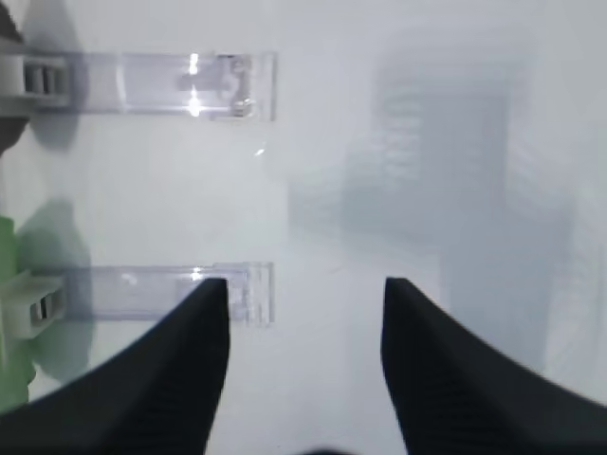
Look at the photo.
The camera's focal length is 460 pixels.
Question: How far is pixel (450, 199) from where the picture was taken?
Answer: 278 millimeters

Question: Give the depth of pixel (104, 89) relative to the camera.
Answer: 268 millimeters

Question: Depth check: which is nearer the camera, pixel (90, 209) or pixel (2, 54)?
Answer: Pixel (2, 54)

